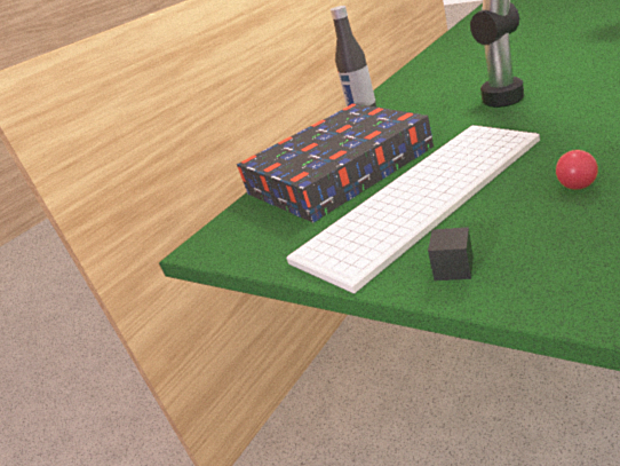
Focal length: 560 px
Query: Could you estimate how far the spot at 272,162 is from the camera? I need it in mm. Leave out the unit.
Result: 936
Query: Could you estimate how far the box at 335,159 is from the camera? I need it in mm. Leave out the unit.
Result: 875
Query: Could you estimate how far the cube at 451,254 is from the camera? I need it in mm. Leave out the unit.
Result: 624
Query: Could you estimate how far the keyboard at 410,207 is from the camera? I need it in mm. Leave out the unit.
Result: 776
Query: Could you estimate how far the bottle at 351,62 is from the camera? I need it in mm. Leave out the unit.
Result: 1061
